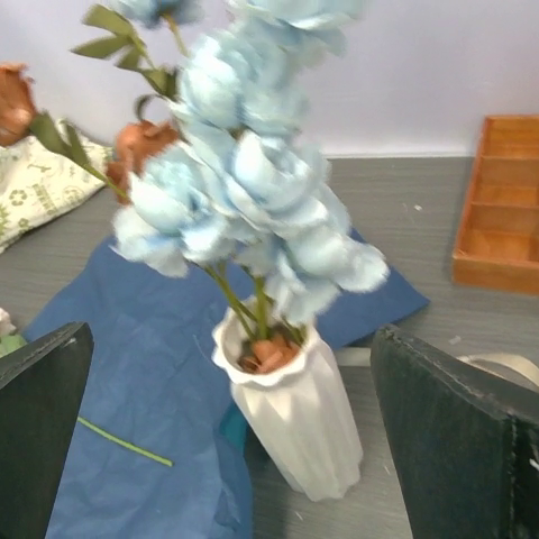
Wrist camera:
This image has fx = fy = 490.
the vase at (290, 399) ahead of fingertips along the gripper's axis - 5.8 centimetres
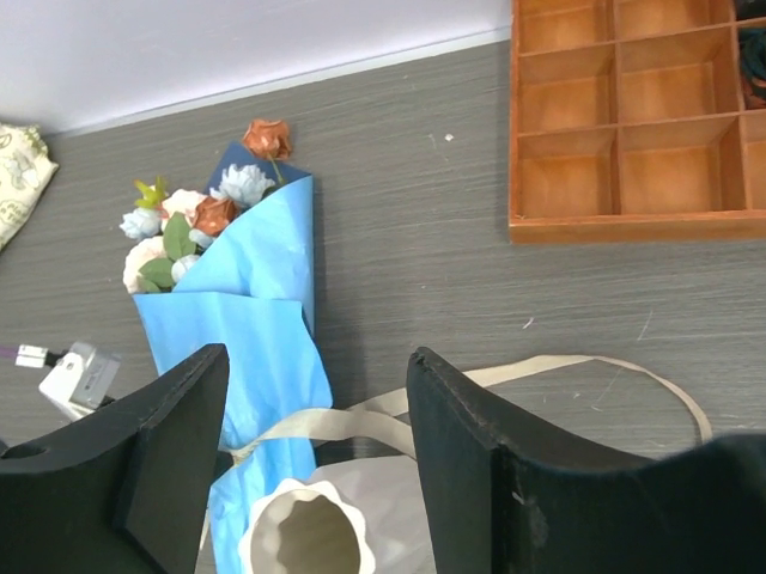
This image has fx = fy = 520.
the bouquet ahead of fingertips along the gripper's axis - 27.4 centimetres
